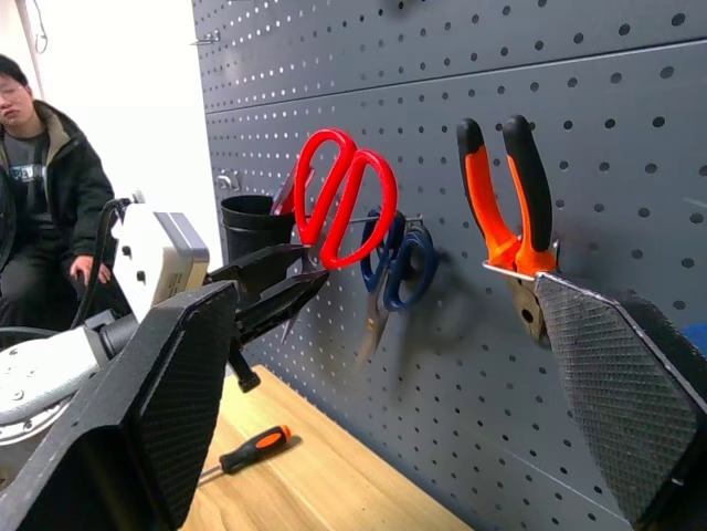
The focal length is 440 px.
Which is the more distant of the spot at <646, 71> and the spot at <230, 188>? Return JSON. Answer: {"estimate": "spot at <230, 188>"}
Find the distance between the spot at <137, 467> and the spot at <646, 71>. I need it in mm. Return JSON. Answer: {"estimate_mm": 276}
Calculate the distance from the spot at <335, 391> to the spot at <657, 55>. I need it in mm. Return JSON. Answer: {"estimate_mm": 485}
